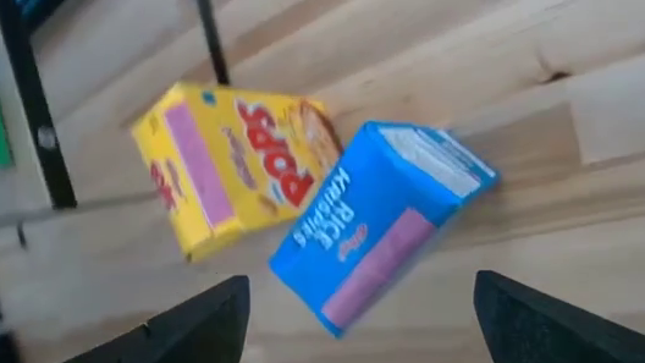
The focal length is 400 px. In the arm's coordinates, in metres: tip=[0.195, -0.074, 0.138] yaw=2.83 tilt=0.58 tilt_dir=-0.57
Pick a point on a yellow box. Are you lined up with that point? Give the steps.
Yellow box: pixel (240, 147)
Spot straight below the gripper: (398, 260)
Error right in the image: about -0.088 m
Error up in the image: about 0.036 m
Image right, in the arm's axes = (cos(yaw), sin(yaw)) = (cos(2.83), sin(2.83)) = (-0.952, 0.307)
Image up, in the arm's axes = (-sin(yaw), cos(yaw)) = (-0.307, -0.952)
Move = error right * image right + error up * image up = -0.088 * (-0.952, 0.307) + 0.036 * (-0.307, -0.952) = (0.073, -0.061) m
Goal = tip + move = (0.195, -0.074) + (0.073, -0.061) = (0.268, -0.135) m
Length of the move = sqrt(0.073^2 + (-0.061)^2) = 0.095 m
Lined up (within 0.02 m)? 0.095 >= 0.02, so no
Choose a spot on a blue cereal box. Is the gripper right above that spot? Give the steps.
Blue cereal box: pixel (406, 177)
Spot straight below the gripper: (398, 260)
Error right in the image: about 0.001 m
Error up in the image: about 0.028 m
Image right, in the arm's axes = (cos(yaw), sin(yaw)) = (cos(2.83), sin(2.83)) = (-0.952, 0.307)
Image up, in the arm's axes = (-sin(yaw), cos(yaw)) = (-0.307, -0.952)
Move = error right * image right + error up * image up = 0.001 * (-0.952, 0.307) + 0.028 * (-0.307, -0.952) = (-0.010, -0.026) m
Goal = tip + move = (0.195, -0.074) + (-0.010, -0.026) = (0.185, -0.100) m
Length of the move = sqrt((-0.010)^2 + (-0.026)^2) = 0.028 m
Lined up (within 0.02 m)? 0.028 >= 0.02, so no
